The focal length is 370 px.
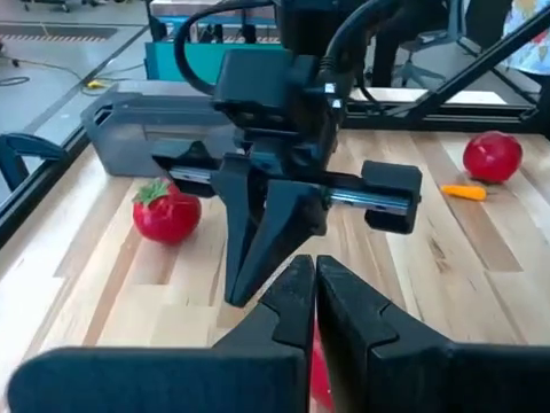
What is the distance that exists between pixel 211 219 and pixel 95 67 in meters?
3.599

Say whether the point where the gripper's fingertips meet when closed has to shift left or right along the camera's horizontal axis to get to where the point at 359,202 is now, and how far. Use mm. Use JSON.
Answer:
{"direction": "right", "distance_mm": 38}

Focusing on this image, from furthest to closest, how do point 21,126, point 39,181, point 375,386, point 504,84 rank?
point 504,84
point 21,126
point 39,181
point 375,386

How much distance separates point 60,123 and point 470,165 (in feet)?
9.104

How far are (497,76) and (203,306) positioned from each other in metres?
3.807

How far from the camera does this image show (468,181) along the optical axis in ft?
1.618

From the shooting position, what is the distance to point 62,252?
15.15 inches

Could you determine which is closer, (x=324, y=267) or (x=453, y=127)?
(x=324, y=267)

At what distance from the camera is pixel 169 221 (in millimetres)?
364

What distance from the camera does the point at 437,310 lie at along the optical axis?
33.2 centimetres

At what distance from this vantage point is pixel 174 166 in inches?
10.77

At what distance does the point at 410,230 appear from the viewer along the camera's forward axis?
0.768ft

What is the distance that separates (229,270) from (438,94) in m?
0.500

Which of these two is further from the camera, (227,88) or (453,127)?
(453,127)

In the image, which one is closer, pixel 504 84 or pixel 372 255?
pixel 372 255

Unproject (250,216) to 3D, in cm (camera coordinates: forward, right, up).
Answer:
(23.1, -1.5, -0.6)

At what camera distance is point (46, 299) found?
338 millimetres

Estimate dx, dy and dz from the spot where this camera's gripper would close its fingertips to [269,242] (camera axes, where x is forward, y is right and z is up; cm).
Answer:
(11.1, -1.6, -0.1)

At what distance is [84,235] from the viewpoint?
1.330 ft

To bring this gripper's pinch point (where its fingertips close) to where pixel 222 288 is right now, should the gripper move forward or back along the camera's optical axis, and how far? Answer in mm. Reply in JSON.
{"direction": "forward", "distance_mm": 241}

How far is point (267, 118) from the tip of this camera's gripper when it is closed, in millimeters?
130

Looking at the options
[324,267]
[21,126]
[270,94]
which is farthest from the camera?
[21,126]

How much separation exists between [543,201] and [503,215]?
72mm

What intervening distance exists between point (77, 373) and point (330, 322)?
0.185ft

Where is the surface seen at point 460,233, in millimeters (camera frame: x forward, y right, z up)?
(413, 209, -30)

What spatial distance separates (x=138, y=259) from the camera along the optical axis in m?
0.379

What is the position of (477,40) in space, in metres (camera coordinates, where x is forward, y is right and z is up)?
(3.654, 2.025, 1.659)
